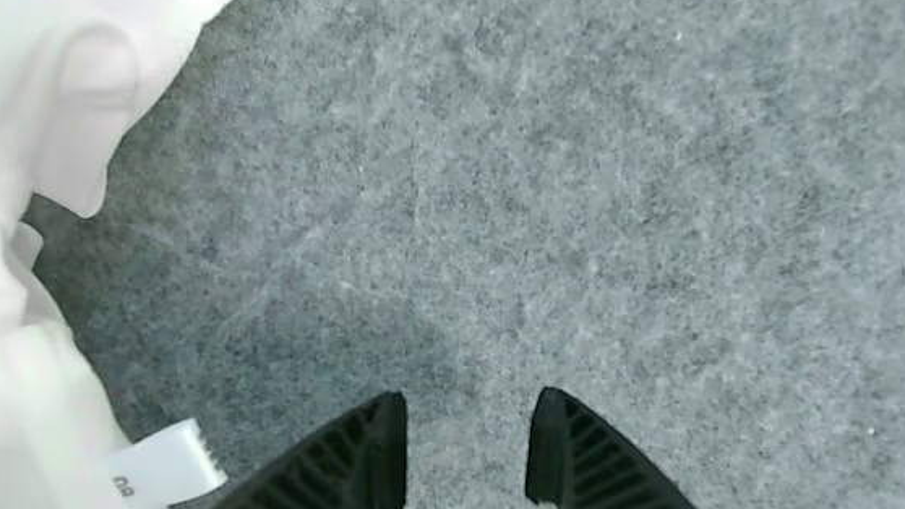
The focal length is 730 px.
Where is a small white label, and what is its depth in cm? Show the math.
Location: (159, 469)
Endpoints: (121, 491), (206, 451)
Apparent size = √((206 − 121)² + (491 − 451)²) = 94 px
Actual size ≈ 1.7 cm
Distance from the camera = focal length × actual size ÷ apparent size = 730 × 1.7 ÷ 94 = 13.2 cm
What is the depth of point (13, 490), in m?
0.122
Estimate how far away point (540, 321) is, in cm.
15.7
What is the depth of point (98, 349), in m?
0.176
